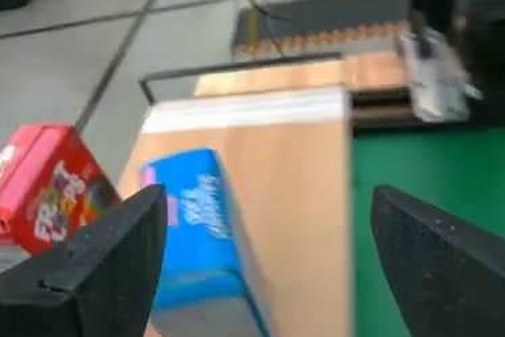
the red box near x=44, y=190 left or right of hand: left
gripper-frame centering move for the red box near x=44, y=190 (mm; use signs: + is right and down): (-107, 53)
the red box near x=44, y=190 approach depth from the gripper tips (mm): 105
